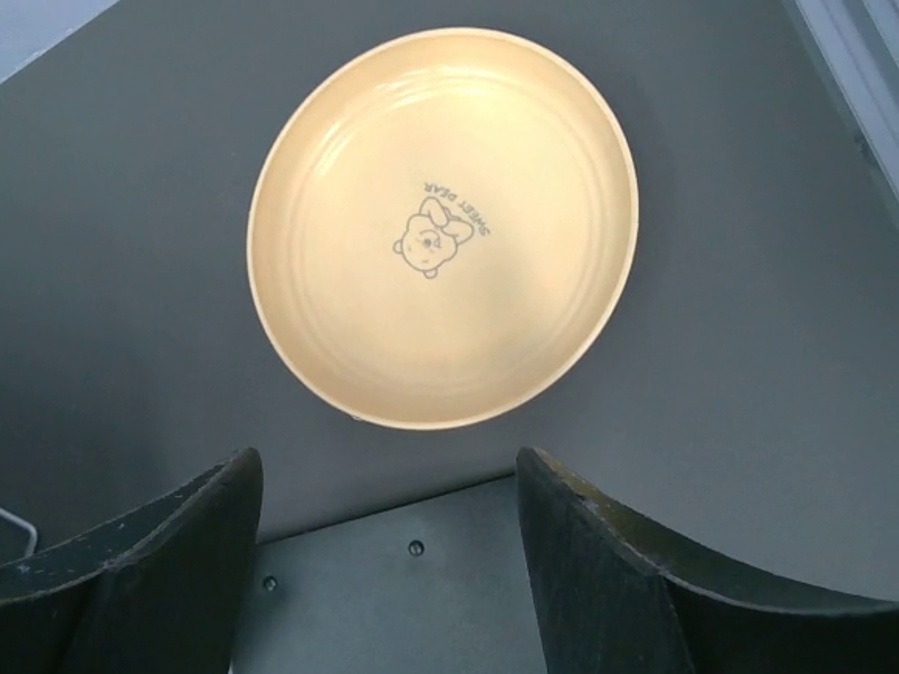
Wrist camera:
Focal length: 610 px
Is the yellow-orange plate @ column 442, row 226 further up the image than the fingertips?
Yes

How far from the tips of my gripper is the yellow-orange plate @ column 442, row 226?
Roughly 19.1 cm

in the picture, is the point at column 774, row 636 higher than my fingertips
No

